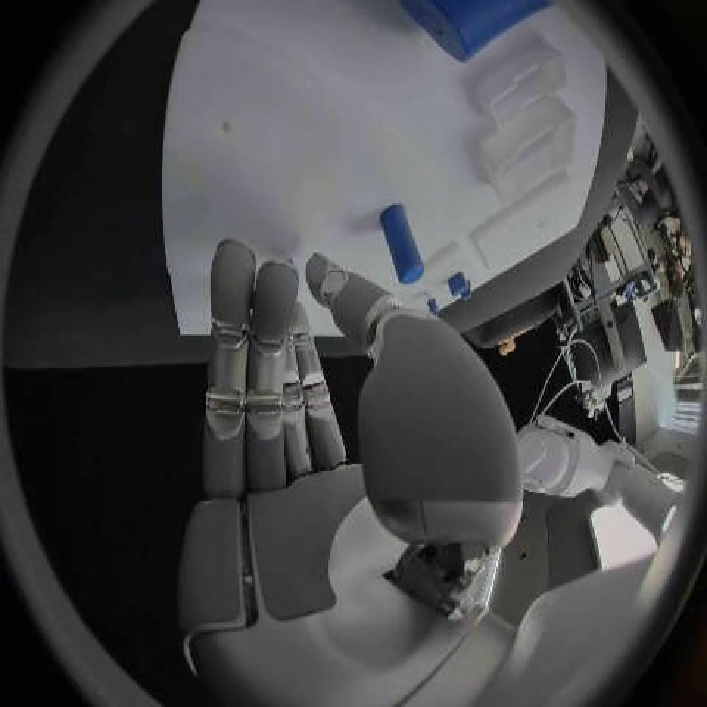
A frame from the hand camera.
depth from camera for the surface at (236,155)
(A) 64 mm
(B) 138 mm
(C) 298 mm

A

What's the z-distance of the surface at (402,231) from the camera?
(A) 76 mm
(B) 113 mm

B

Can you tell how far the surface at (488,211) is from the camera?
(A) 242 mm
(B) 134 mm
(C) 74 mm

B

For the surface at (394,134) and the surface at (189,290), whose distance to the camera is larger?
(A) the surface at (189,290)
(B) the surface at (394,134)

A

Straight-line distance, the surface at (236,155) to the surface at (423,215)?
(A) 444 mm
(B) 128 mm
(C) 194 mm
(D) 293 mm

B

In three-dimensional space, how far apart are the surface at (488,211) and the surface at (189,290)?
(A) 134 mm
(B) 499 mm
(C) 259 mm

C

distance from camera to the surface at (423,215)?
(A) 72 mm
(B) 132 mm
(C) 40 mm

B

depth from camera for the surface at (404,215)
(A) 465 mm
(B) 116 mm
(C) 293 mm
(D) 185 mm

B

